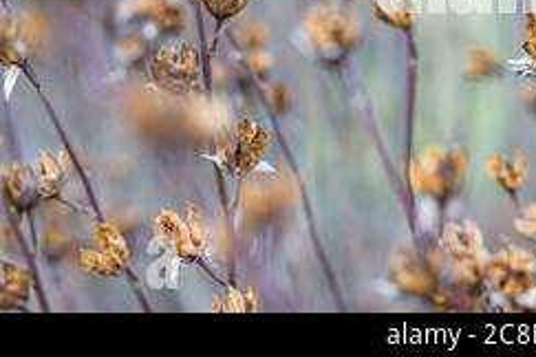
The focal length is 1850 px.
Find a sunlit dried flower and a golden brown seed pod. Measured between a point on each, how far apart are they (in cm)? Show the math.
Sunlit dried flower: at (243, 150), depth ≈ 38.5 cm
Golden brown seed pod: at (440, 172), depth ≈ 43.0 cm
Offset in the image plane ≈ 4.0 cm
Depth offset = 43.0 - 38.5 = 4.5 cm
Straight-line distance = √(offset in the image plane² + depth offset²) = √(4.0² + 4.5²) = 6.0 cm
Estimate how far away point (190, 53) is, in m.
0.38
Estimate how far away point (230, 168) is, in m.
0.39
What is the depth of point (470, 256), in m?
0.39
